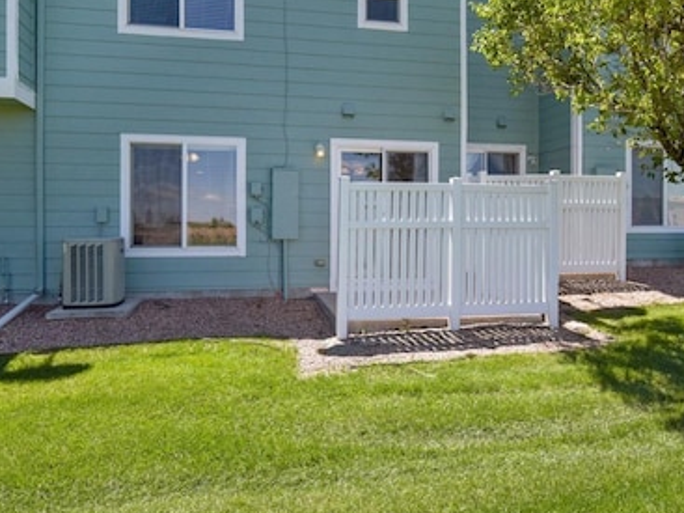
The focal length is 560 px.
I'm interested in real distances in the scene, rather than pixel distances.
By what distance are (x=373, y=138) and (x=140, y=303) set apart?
4098 millimetres

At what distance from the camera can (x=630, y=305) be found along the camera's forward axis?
7.22 metres

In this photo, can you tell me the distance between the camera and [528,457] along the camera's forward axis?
3323 millimetres

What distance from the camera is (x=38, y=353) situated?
535cm

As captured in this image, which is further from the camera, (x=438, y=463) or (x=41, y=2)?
(x=41, y=2)

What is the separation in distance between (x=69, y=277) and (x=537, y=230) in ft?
18.0

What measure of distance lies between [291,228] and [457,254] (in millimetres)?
3053

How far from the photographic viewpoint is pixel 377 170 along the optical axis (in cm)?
867

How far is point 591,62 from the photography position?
5319 millimetres

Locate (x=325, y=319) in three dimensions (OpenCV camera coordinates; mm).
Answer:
(-208, 746, 6805)

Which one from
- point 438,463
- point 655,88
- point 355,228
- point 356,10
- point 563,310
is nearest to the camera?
point 438,463

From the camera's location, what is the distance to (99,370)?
480cm

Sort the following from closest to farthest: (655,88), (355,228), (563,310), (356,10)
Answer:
1. (655,88)
2. (355,228)
3. (563,310)
4. (356,10)

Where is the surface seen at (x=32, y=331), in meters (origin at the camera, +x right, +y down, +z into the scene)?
(-3.38, 0.80, 6.14)

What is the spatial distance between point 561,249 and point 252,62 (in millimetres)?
5357

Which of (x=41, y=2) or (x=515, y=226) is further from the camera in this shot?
(x=41, y=2)

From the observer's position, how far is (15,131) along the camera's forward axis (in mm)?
7287

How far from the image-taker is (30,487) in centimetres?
295

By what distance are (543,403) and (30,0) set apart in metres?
7.60

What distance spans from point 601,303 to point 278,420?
5204mm

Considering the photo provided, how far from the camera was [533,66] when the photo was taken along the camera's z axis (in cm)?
609

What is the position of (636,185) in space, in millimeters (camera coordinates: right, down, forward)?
(5205, -1273, 10070)

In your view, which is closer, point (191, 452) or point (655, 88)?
point (191, 452)
